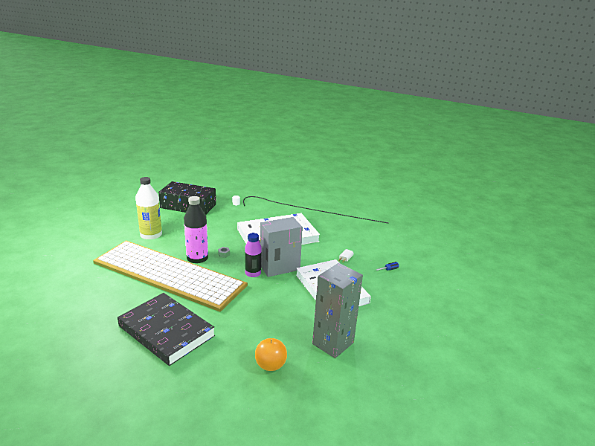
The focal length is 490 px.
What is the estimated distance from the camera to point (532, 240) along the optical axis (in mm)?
1644

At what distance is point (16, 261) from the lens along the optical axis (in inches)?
54.88

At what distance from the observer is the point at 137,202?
4.862 feet

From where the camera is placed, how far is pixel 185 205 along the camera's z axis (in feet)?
5.531

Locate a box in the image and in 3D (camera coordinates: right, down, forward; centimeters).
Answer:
(280, 246), at (-4.6, 6.5, 135.2)

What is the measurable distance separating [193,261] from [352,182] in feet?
2.715

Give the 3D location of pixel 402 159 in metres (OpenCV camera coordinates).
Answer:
(0.485, -0.293, 2.259)

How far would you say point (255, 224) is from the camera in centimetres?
159.3

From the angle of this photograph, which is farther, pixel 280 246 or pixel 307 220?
pixel 307 220

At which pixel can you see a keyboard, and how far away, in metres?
[172,275], 1.341 metres

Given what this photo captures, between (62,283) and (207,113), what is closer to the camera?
(62,283)

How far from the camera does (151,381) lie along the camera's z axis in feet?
3.380

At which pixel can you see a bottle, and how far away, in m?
(195,232), 1.378 m

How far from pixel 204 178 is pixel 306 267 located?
0.757 meters

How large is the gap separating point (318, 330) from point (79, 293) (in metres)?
0.640

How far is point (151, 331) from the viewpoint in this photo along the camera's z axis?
1124 millimetres

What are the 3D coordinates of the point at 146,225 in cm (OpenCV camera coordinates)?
(-46.4, 0.8, 150.8)

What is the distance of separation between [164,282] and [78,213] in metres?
0.551

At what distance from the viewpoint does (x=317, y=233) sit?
156.5 cm
